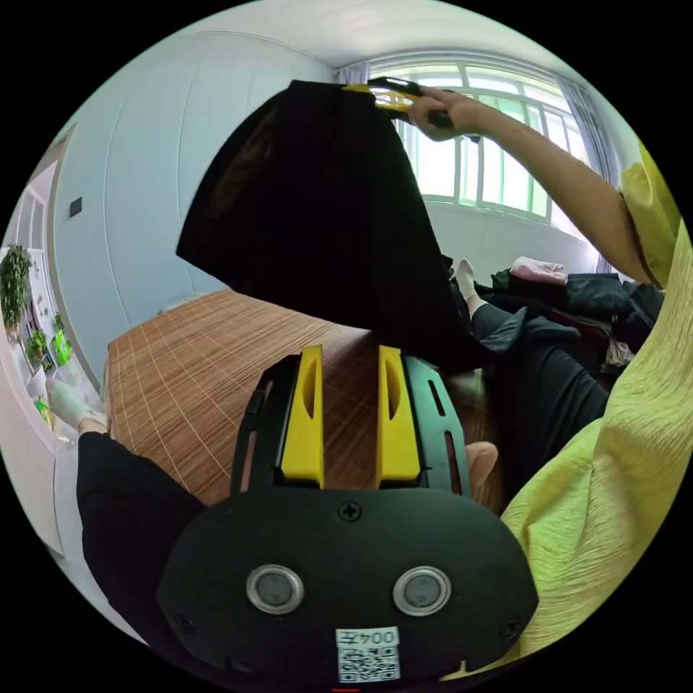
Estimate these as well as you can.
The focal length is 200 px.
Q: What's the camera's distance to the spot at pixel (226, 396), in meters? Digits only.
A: 0.450
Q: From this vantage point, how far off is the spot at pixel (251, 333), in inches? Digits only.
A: 27.7
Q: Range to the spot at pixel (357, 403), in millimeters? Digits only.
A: 442
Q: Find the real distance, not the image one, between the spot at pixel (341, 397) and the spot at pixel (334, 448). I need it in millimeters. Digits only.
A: 127
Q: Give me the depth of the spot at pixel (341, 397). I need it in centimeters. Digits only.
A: 45.5
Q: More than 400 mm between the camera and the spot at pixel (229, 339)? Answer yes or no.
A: Yes
